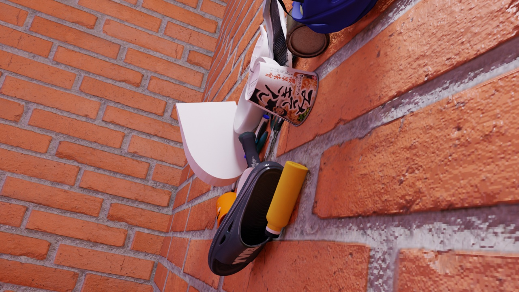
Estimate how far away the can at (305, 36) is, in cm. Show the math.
Endpoints: (286, 22), (328, 44)
Real span ≈ 10.0 cm
Span in pixels = sqrt((328 - 286)^2 + (44 - 22)^2) = 47 px
Focal length ≈ 370 px
Depth = focal length * real span / span in pixels = 370 * 10.0 / 47 = 78.7 cm
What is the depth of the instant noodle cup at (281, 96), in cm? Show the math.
Endpoints: (247, 83), (314, 101)
Real span ≈ 14.8 cm
Span in pixels = sqrt((314 - 247)^2 + (101 - 83)^2) = 69 px
Depth = focal length * real span / span in pixels = 370 * 14.8 / 69 = 79.4 cm
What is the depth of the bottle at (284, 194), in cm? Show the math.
Endpoints: (297, 163), (270, 236)
Real span ≈ 14.7 cm
Span in pixels = sqrt((297 - 270)^2 + (236 - 163)^2) = 78 px
Depth = focal length * real span / span in pixels = 370 * 14.7 / 78 = 69.7 cm
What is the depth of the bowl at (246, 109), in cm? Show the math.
Endpoints: (246, 83), (238, 133)
Real span ≈ 14.8 cm
Span in pixels = sqrt((246 - 238)^2 + (133 - 83)^2) = 51 px
Depth = focal length * real span / span in pixels = 370 * 14.8 / 51 = 107.4 cm
